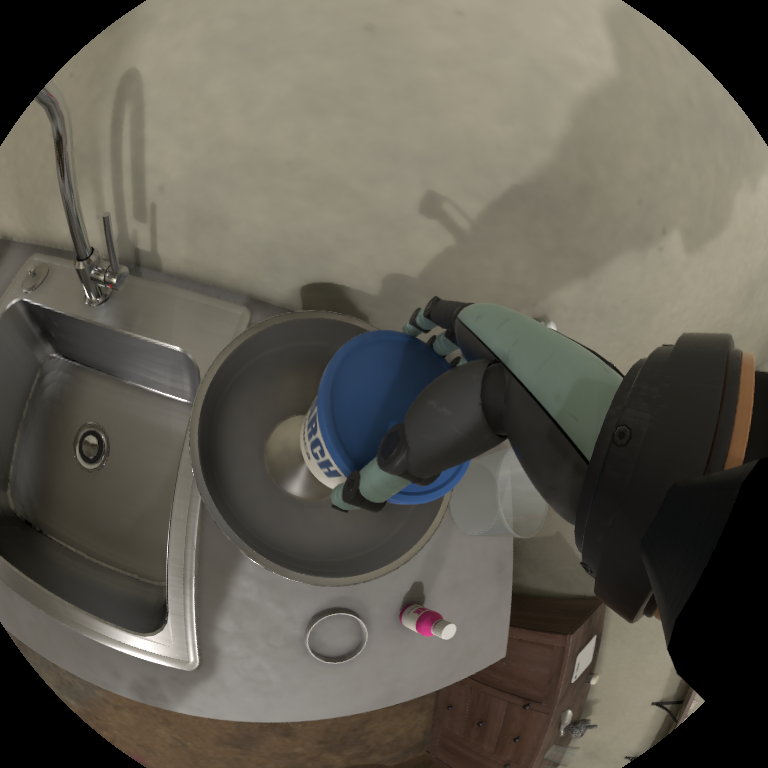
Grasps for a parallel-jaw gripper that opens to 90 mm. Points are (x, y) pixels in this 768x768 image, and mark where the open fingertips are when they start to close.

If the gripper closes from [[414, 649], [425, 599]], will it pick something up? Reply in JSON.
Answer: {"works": false, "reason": "slips"}

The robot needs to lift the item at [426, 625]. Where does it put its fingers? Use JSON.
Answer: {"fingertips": [[412, 639], [452, 614]]}

